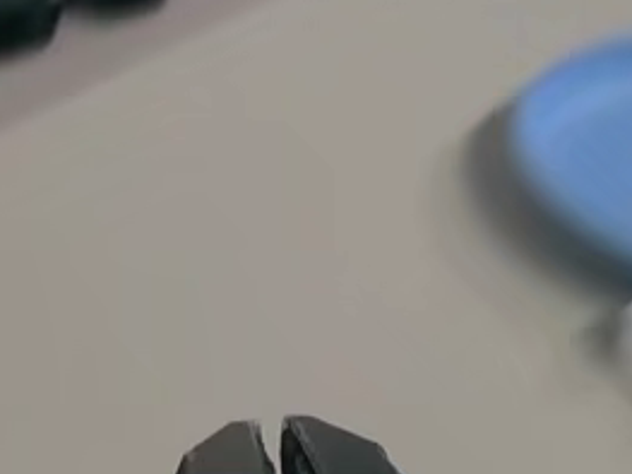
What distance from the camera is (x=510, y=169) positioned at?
433mm

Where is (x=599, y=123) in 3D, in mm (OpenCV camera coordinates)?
(126, -49, 458)

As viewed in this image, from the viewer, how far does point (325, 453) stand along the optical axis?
82 millimetres

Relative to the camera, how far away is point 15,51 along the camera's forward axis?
0.56 metres

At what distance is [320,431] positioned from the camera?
0.09 meters

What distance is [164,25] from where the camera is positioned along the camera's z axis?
1.924ft

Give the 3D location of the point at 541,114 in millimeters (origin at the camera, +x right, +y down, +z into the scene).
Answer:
(100, -53, 455)

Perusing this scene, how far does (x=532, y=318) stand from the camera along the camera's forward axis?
13.95 inches

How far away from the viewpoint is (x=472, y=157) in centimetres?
44.2

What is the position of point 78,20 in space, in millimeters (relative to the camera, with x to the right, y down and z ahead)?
(-146, -132, 590)

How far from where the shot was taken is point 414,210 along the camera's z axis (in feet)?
1.34

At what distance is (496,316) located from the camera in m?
0.35
